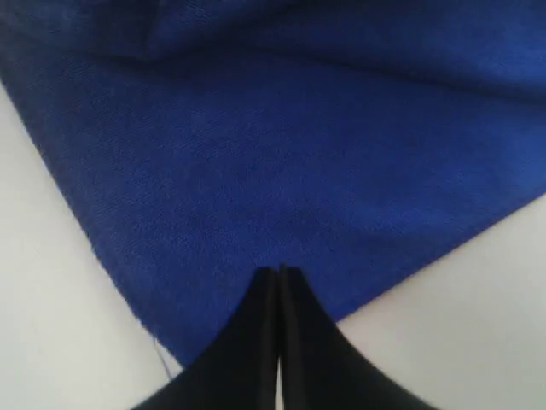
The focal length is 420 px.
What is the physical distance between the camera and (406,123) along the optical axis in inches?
7.73

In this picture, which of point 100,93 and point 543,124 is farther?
point 543,124

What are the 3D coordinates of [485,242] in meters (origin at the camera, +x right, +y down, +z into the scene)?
(0.104, 0.027, 0.206)

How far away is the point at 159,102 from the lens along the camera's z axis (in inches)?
7.05

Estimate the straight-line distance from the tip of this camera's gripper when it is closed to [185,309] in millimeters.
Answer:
75

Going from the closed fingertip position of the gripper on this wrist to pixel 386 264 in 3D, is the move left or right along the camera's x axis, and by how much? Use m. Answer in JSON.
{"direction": "right", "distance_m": 0.051}

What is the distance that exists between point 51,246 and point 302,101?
0.403 ft

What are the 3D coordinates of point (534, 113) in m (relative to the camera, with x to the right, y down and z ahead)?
(0.127, -0.035, 0.206)

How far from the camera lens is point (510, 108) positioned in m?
0.204

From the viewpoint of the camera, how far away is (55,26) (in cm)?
16.8

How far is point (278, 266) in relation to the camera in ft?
0.612

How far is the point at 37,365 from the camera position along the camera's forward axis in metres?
0.173

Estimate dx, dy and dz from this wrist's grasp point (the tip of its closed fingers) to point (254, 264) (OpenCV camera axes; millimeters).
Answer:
(-9, 3, 66)

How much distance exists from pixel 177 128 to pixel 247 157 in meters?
0.033

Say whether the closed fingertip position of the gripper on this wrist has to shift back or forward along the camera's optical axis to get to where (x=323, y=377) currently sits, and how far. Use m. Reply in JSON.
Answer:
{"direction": "back", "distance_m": 0.052}

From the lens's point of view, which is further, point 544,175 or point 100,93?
point 544,175

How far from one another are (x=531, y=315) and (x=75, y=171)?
0.224 m

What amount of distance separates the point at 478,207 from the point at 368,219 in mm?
55

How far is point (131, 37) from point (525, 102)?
0.183 meters

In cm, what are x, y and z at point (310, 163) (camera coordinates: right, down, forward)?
(1.8, -1.0, 19.0)

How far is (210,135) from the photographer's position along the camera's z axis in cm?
18.3

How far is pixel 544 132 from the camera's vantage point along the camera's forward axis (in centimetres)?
20.6

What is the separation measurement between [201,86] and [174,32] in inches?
0.94

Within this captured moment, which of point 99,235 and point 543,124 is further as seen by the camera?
point 543,124

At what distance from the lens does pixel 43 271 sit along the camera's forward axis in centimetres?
17.4
